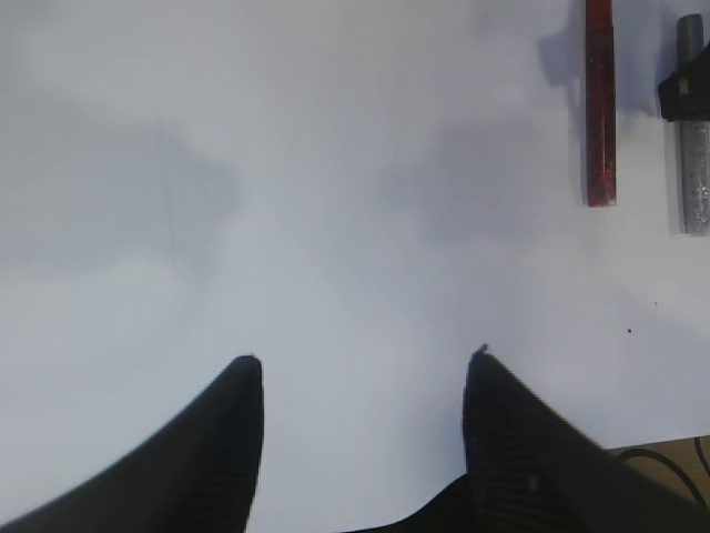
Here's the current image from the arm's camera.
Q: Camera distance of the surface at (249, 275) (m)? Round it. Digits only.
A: 0.27
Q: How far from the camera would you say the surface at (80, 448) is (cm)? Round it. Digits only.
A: 26
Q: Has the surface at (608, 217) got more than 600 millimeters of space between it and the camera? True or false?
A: false
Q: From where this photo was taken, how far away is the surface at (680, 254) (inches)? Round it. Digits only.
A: 13
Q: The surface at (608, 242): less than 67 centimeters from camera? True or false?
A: true
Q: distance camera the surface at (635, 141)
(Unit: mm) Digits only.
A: 314
